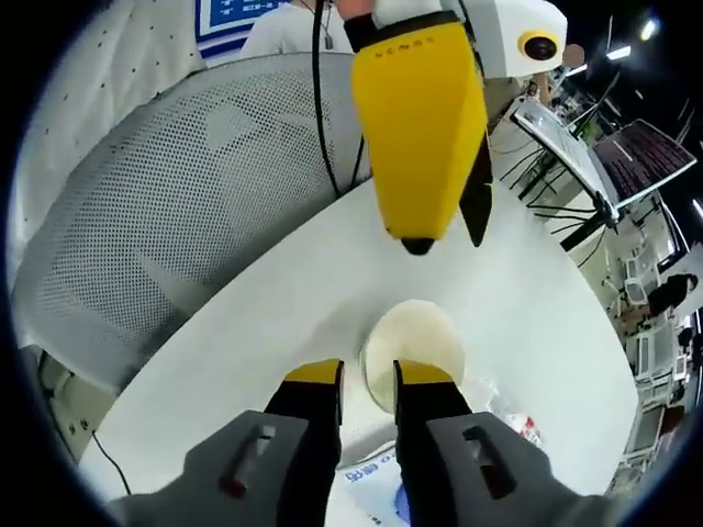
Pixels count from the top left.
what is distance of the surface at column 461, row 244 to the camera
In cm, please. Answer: Roughly 27.5 cm from the viewpoint.
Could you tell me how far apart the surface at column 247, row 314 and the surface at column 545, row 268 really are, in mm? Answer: I get 423 mm.
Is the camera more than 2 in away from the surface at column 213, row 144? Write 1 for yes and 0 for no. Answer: 1
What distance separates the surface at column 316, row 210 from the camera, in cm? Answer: It's about 27.6 cm away.
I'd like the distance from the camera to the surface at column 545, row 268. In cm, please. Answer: Somewhere near 29.9 cm.
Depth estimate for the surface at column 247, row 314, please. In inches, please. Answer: Its depth is about 7.2 in.
